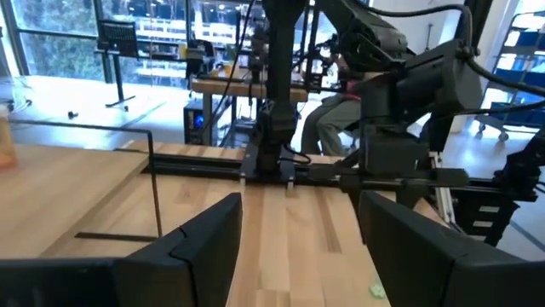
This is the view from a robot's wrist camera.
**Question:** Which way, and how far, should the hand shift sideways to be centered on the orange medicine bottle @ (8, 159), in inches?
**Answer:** Around 12.3 in to the left.

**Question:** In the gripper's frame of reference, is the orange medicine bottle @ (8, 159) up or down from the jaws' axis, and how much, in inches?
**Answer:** The gripper should go 2.1 in down.

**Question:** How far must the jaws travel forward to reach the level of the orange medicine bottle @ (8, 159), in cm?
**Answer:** About 19.2 cm, forward only.

